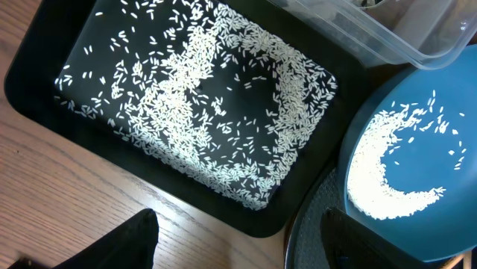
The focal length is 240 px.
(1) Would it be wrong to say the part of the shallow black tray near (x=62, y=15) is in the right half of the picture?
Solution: yes
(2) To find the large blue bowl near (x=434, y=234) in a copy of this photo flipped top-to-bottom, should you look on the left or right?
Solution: right
